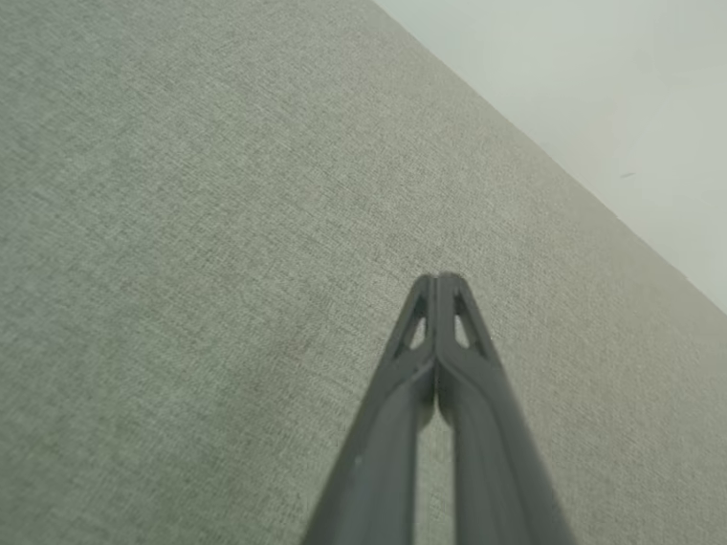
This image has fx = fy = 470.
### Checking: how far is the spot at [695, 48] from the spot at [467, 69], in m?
0.265 metres

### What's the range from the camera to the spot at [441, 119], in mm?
325 millimetres

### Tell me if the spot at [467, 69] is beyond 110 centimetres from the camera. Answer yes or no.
no

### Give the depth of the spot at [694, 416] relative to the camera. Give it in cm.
28.5 centimetres

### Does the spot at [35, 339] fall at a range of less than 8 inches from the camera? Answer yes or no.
yes

